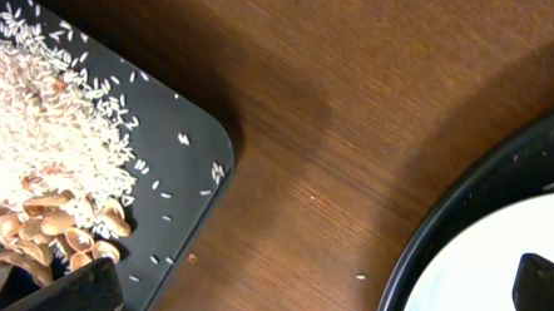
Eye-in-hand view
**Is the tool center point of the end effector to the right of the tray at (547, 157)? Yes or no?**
No.

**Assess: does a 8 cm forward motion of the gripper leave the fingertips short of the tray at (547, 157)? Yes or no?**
Yes.

